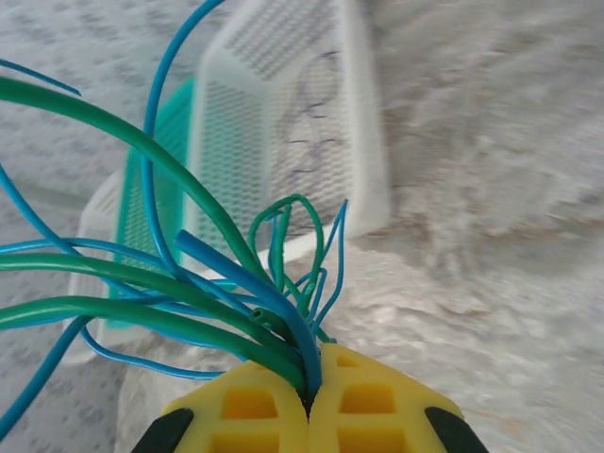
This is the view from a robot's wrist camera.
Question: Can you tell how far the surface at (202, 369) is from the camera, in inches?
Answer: The surface at (202, 369) sits about 21.5 inches away.

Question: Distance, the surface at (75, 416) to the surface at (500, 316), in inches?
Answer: 32.3 inches

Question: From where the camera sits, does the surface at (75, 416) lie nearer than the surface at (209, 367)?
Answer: No

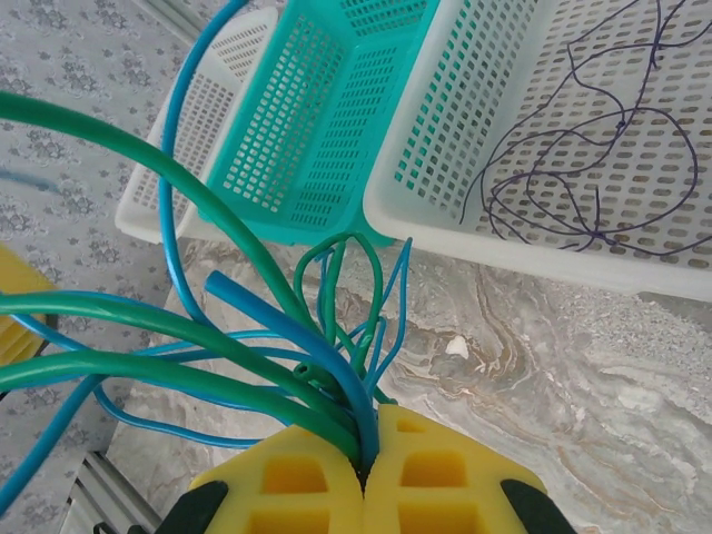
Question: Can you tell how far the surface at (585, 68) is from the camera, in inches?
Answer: The surface at (585, 68) sits about 14.7 inches away.

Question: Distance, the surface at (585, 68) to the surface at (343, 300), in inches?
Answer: 12.3 inches

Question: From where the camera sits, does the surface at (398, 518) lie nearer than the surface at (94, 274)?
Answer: Yes

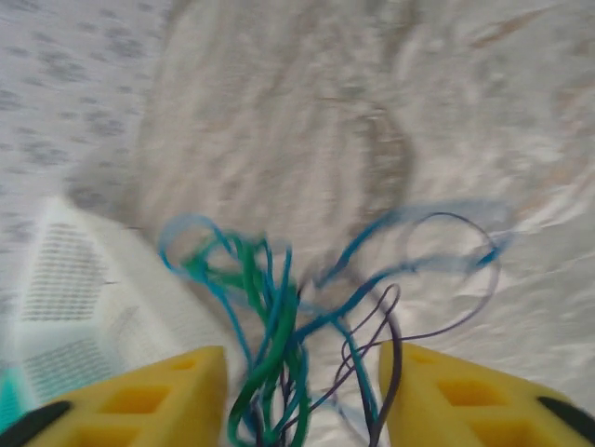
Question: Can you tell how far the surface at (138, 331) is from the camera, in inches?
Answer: The surface at (138, 331) sits about 19.7 inches away.

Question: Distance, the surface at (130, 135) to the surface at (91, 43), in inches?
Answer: 5.1 inches

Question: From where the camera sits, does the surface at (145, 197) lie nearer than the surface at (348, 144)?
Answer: No

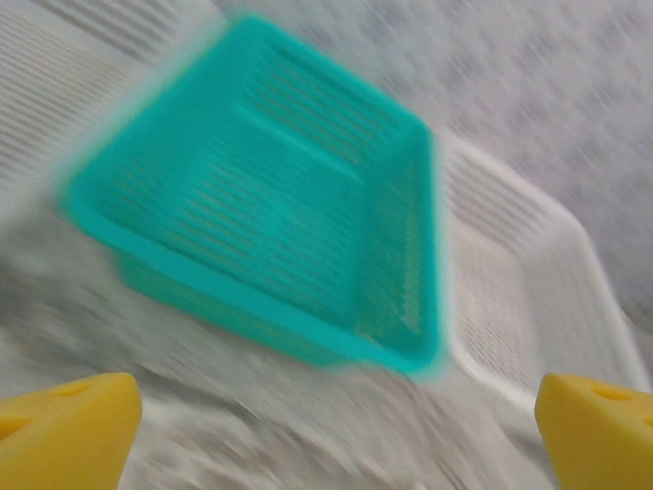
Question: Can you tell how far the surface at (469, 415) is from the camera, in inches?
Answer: The surface at (469, 415) sits about 15.7 inches away.

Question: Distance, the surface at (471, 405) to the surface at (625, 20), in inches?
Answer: 17.9 inches

